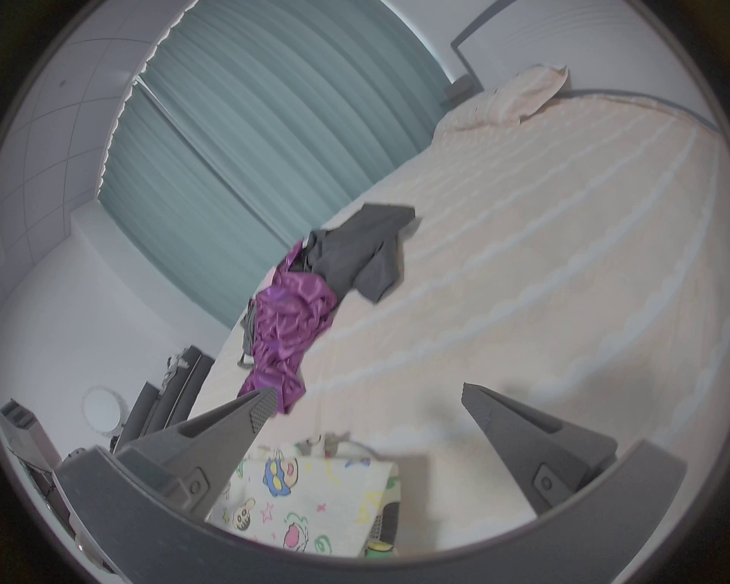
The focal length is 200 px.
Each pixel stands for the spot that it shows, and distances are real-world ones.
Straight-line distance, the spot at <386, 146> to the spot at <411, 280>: 1.37m.
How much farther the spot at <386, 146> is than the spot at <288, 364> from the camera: 0.89m.
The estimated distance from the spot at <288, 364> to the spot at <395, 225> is 0.29m.
